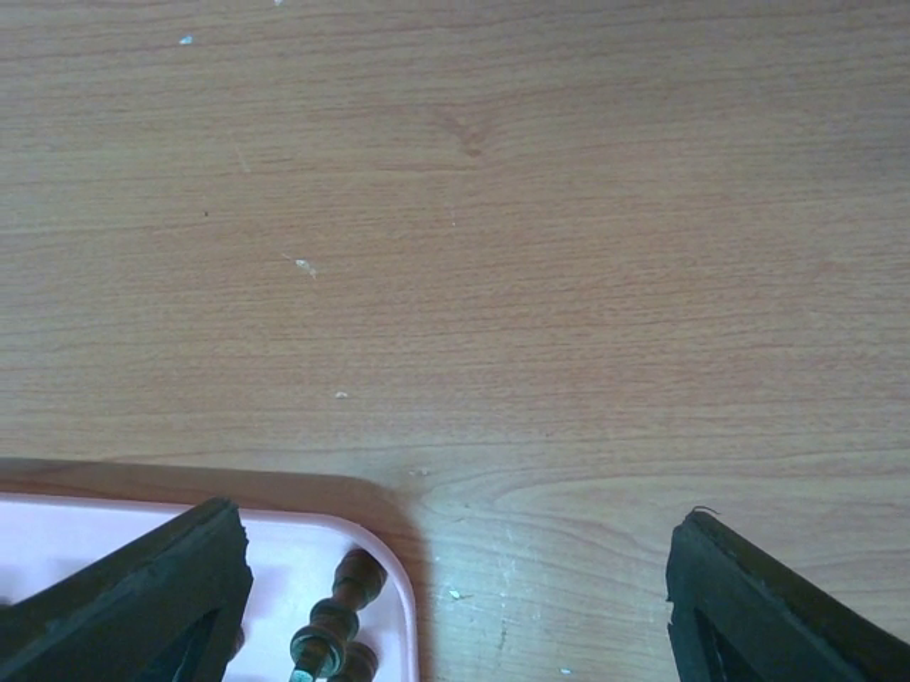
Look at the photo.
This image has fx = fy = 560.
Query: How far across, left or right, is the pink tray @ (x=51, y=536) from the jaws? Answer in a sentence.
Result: To be in line with the pink tray, the fingertips should slide 171 millimeters left.
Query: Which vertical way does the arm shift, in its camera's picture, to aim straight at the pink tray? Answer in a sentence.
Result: Seen from the hand camera, aiming at the pink tray calls for a shift down.
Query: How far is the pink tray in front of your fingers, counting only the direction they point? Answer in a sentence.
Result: The approach-axis offset between the TCP and the pink tray is 97 millimeters.
